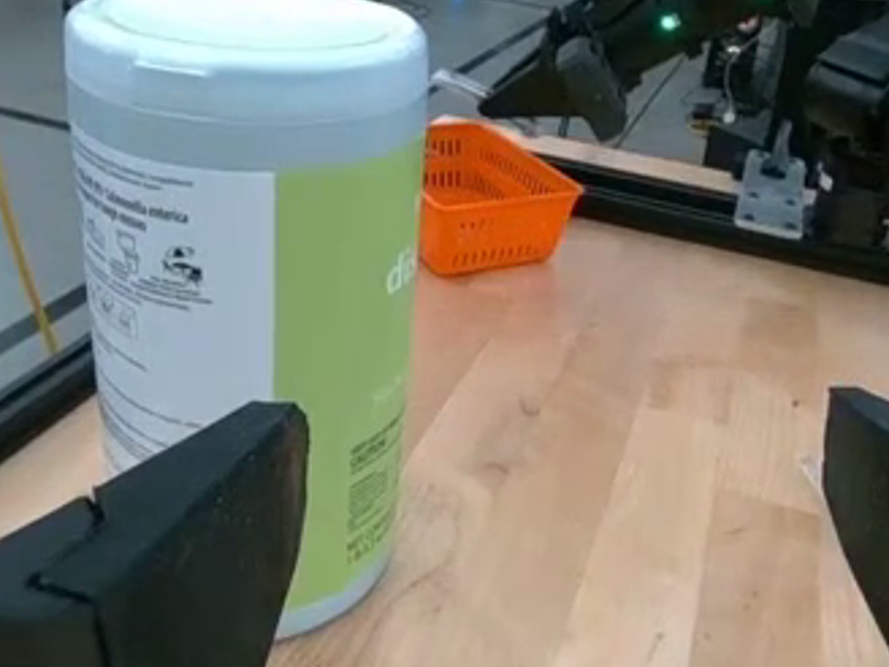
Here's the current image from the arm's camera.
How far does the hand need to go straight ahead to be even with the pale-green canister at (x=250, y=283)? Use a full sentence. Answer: Depth-wise, along the approach, the pale-green canister at (x=250, y=283) lies in front of the fingers by 5.3 inches.
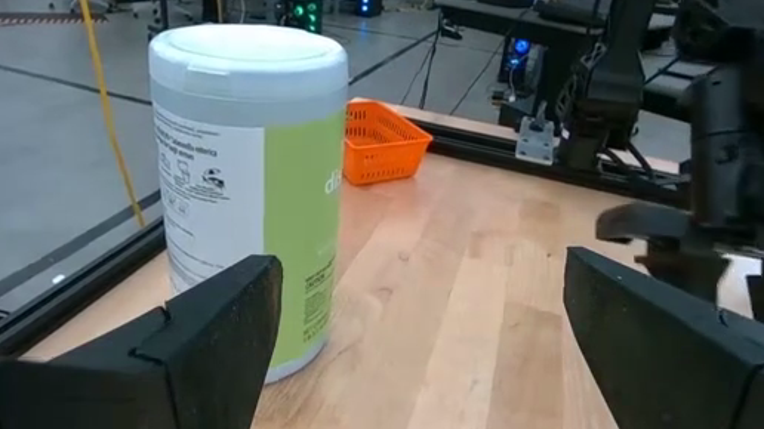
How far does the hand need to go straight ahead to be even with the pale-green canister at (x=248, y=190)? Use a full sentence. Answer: Depth-wise, along the approach, the pale-green canister at (x=248, y=190) lies in front of the fingers by 5.2 inches.
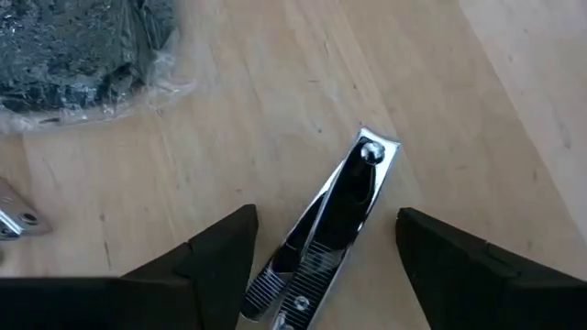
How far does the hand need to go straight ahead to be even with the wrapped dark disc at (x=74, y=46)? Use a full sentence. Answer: Depth-wise, along the approach, the wrapped dark disc at (x=74, y=46) lies in front of the fingers by 0.6 inches.
